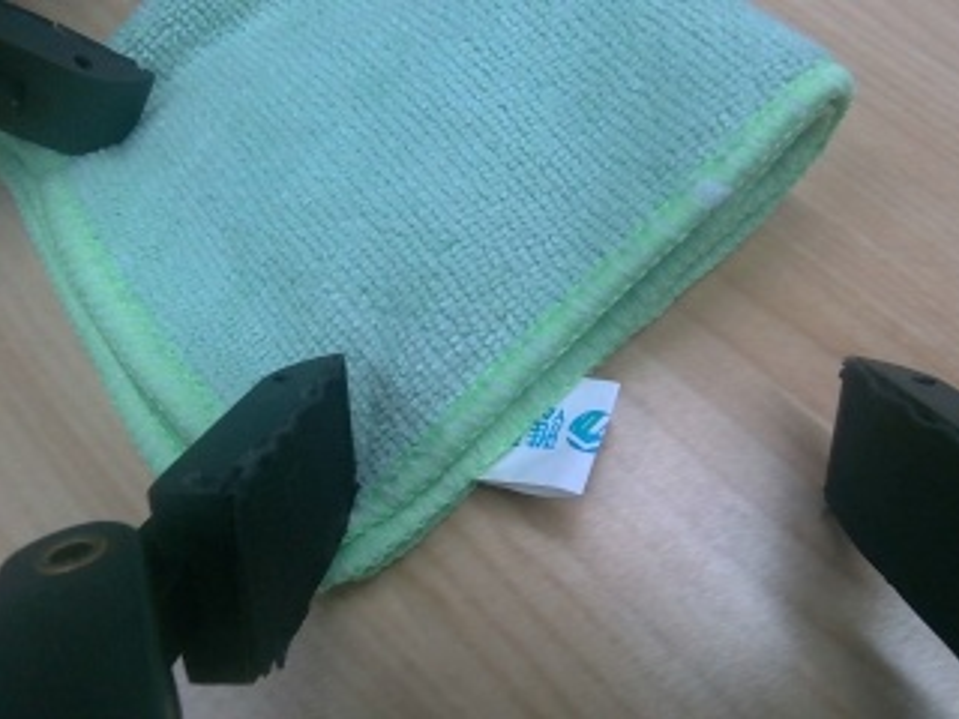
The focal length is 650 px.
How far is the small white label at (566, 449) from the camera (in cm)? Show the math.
Real span ~ 1.2 cm
Opposite edges: (537, 420), (588, 471)
Span in the image = sqrt((588 - 537)**2 + (471 - 420)**2) = 72 px
Depth = focal length * real span / span in the image = 650 * 1.2 / 72 = 10.8 cm
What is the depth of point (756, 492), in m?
0.103
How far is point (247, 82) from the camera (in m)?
0.132
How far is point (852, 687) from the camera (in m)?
0.091
